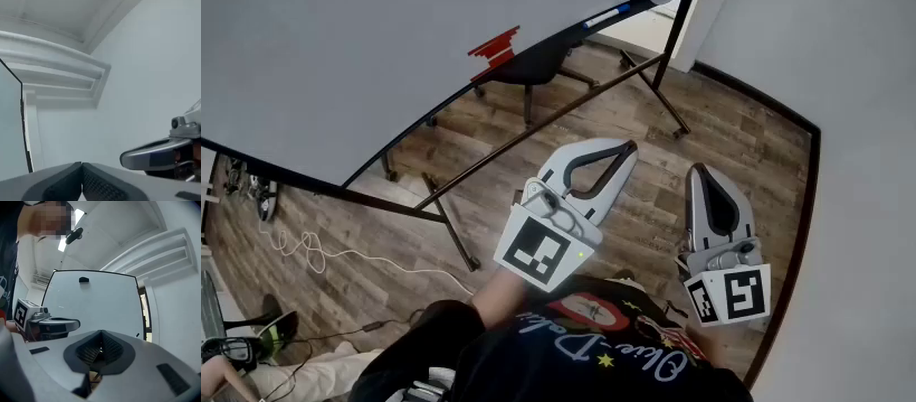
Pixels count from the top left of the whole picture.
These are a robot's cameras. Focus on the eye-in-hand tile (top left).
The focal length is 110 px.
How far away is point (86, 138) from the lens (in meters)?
1.322

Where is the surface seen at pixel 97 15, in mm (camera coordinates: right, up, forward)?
(11, 1630, 1764)

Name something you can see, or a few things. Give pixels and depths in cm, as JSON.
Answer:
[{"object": "white wall", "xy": [151, 70], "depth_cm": 106.8}]

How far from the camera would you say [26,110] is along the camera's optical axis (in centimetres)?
92.7

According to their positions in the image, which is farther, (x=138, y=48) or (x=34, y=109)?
(x=138, y=48)

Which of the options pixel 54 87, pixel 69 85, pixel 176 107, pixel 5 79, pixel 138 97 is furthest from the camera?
pixel 69 85

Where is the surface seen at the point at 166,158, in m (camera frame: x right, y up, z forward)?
(0.090, -0.073, 0.120)

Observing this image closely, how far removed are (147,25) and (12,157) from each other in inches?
67.08

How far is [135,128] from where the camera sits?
1149mm

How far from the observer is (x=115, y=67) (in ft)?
4.682

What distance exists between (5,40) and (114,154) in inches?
67.71

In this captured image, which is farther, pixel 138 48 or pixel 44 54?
pixel 138 48

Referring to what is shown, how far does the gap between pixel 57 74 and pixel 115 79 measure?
76.9 cm

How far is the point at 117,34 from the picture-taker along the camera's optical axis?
1420 millimetres

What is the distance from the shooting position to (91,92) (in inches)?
69.39

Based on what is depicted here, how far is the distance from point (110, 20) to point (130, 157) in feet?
6.429

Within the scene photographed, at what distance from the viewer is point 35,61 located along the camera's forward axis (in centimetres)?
93.8

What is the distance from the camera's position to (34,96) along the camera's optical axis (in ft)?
3.457
